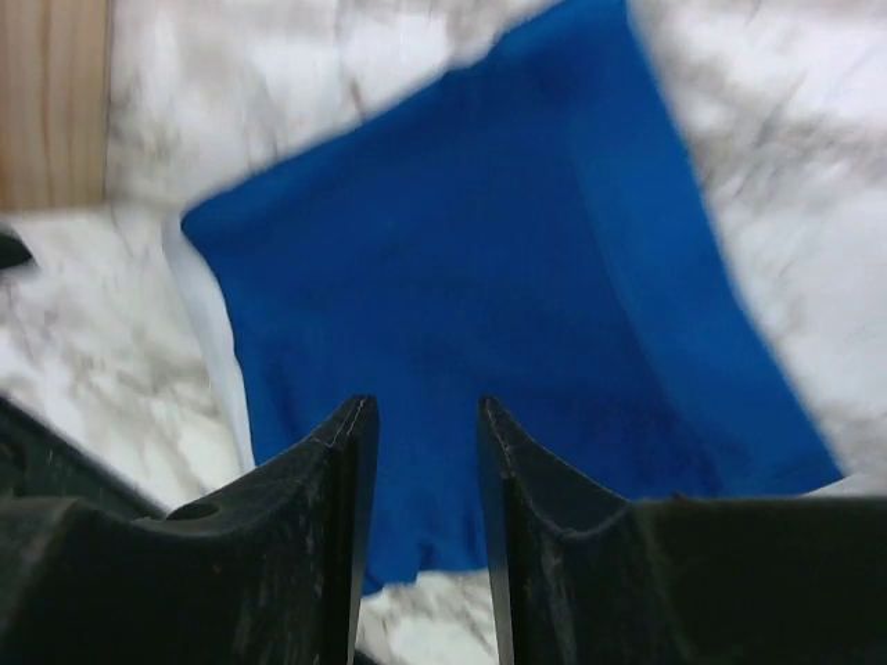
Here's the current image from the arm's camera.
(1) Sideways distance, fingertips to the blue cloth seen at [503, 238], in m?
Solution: right by 0.024
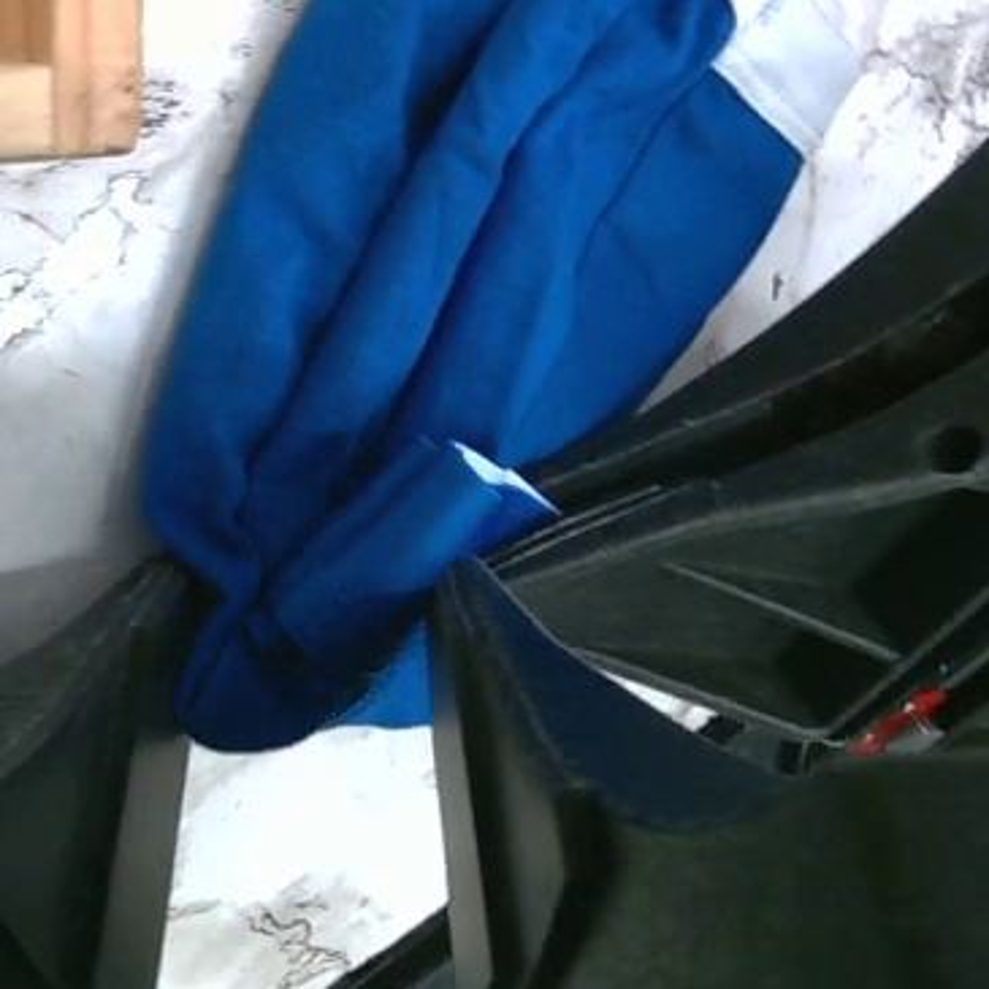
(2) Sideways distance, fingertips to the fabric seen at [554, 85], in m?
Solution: right by 0.035
